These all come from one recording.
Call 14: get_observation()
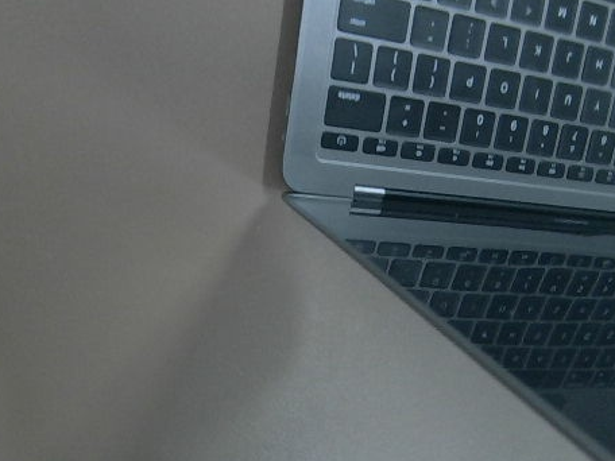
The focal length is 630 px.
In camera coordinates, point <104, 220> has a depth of 23.6cm.
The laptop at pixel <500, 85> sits 28.5cm from the camera.
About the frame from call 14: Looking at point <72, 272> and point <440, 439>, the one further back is point <440, 439>.
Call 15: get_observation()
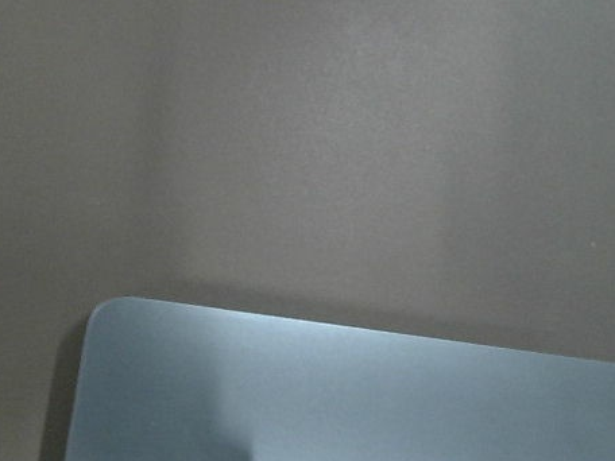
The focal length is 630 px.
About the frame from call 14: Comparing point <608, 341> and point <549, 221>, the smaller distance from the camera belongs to point <608, 341>.
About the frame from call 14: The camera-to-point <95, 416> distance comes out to 24.8cm.
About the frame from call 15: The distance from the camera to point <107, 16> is 19.8cm.
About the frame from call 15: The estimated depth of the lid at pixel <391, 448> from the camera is 20.3cm.
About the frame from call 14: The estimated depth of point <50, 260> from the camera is 23.1cm.
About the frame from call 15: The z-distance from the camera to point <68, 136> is 18.9cm.
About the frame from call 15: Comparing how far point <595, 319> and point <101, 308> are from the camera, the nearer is point <101, 308>.
